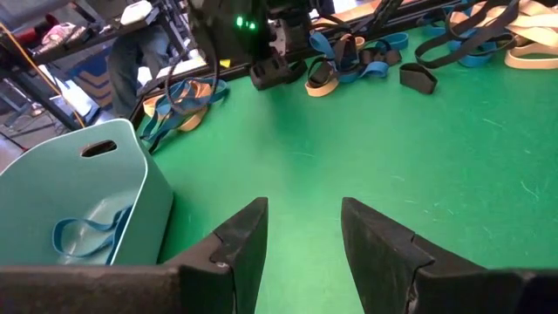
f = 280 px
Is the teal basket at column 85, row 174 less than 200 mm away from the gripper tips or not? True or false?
False.
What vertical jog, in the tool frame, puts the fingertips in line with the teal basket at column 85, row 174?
Down by 100 mm.
